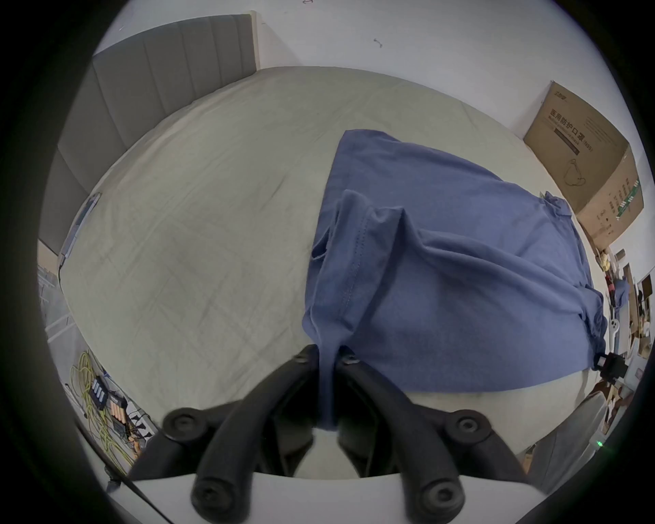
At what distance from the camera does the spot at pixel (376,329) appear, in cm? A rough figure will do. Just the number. 13
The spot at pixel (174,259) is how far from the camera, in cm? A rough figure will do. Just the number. 14
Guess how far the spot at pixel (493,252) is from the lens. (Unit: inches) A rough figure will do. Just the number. 6
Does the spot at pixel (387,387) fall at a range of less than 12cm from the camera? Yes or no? yes
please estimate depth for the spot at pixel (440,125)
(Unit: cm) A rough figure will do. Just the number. 30
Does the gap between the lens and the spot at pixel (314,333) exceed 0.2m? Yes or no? no
